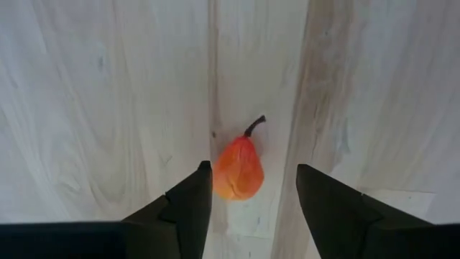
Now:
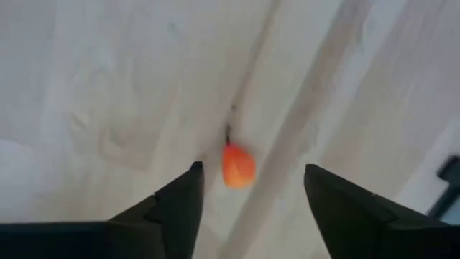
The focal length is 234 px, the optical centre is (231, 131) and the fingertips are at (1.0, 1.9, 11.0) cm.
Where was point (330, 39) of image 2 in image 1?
out of view
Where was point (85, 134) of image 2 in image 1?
[83, 199]
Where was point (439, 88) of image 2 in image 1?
out of view
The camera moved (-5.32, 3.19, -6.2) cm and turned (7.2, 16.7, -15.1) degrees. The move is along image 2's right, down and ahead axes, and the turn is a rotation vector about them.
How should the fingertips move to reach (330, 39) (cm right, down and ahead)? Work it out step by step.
Match in image 1: out of view, so can't triangulate
Depth ≈ 17.8 cm
Right of the camera = (x − centre x) × depth / focal length = (330 − 231) × 17.8 / 234 = 7.5 cm
Down from the camera = (y − centre y) × depth / focal length = (39 − 131) × 17.8 / 234 = -7.0 cm
Offset = (right, down, depth) − fingertips = (7.5, -7.0, 17.8) − (1.0, 1.9, 11.0) = (6.5, -8.9, 6.8) cm
Would the fingertips close on that exact spot? no
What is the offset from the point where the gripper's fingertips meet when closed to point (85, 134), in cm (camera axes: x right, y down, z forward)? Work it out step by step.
Match in image 1: (83, 199)
Lens distortion: small
Corrected for the turn = (83, 199) rotated by (-7.2, -16.7, 15.1) degrees = (-72, 191)
Shift in x = -72 − 85 = -157 px
Pixels from centre = -72 − 231 = -303 px
Depth = (focal length × move right − pixels from centre × move ahead) / shift = (234 × (-5.32) − (-303) × (-6.2)) / (-157) = (-1244.88 − 1878.6) / (-157) = -3123.48 / (-157) = 19.9 cm
Right of the camera ≈ -12.6 cm
Down from the camera ≈ 0.2 cm
Offset = (right, down, depth) − fingertips = (-12.6, 0.2, 19.9) − (1.0, 1.9, 11.0) = (-13.6, -1.7, 8.9) cm
Would the fingertips close on that exact spot? no
